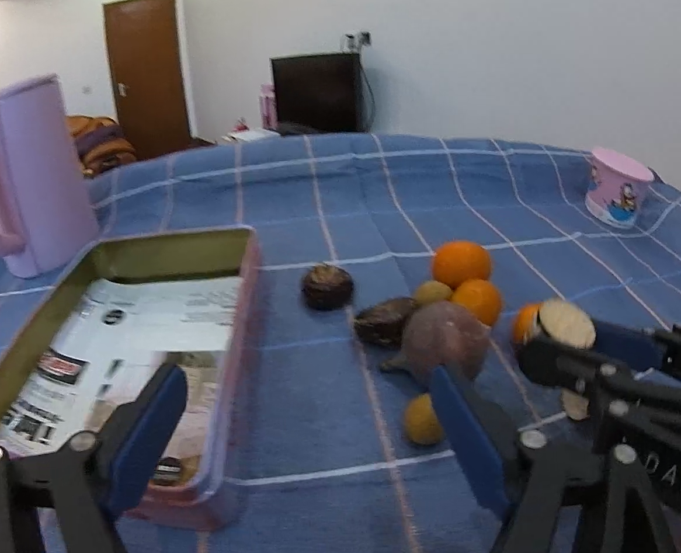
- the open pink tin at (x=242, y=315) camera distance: 0.6ft
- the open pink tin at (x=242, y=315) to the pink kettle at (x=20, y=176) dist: 1.0ft
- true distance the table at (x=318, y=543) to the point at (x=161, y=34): 15.2ft
